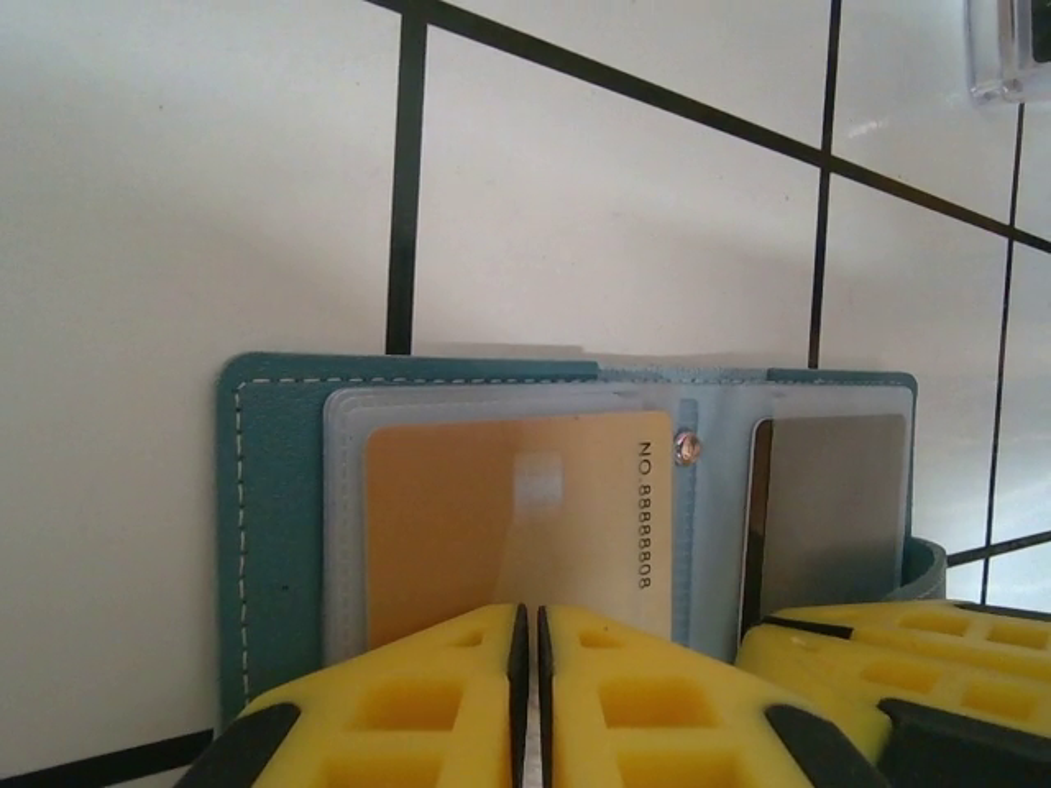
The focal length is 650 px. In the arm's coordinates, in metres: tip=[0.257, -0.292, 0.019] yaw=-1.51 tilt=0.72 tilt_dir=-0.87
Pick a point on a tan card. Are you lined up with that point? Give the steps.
Tan card: at (495, 526)
Where the gripper would land, going straight down: (488, 608)
Gap right in the image: about -0.003 m
Gap up in the image: about 0.015 m
Image right, in the arm's axes = (cos(yaw), sin(yaw)) = (cos(-1.51), sin(-1.51)) = (0.061, -0.998)
Image up, in the arm's axes = (-sin(yaw), cos(yaw)) = (0.998, 0.061)
Move = gap right * image right + gap up * image up = -0.003 * (0.061, -0.998) + 0.015 * (0.998, 0.061) = (0.015, 0.004) m
Goal = tip + move = (0.257, -0.292) + (0.015, 0.004) = (0.272, -0.288) m
Length of the move = sqrt(0.015^2 + 0.004^2) = 0.016 m
Lined up (within 0.02 m)? 0.016 < 0.02, so yes
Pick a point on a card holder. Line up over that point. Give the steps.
Card holder: at (271, 544)
Where the gripper would land, going straight down: (488, 608)
Gap right in the image: about -0.033 m
Gap up in the image: about 0.016 m
Image right, in the arm's axes = (cos(yaw), sin(yaw)) = (cos(-1.51), sin(-1.51)) = (0.061, -0.998)
Image up, in the arm's axes = (-sin(yaw), cos(yaw)) = (0.998, 0.061)
Move = gap right * image right + gap up * image up = -0.033 * (0.061, -0.998) + 0.016 * (0.998, 0.061) = (0.014, 0.034) m
Goal = tip + move = (0.257, -0.292) + (0.014, 0.034) = (0.271, -0.258) m
Length of the move = sqrt(0.014^2 + 0.034^2) = 0.037 m
Lined up to begin with (within 0.02 m)? 0.037 >= 0.02, so no
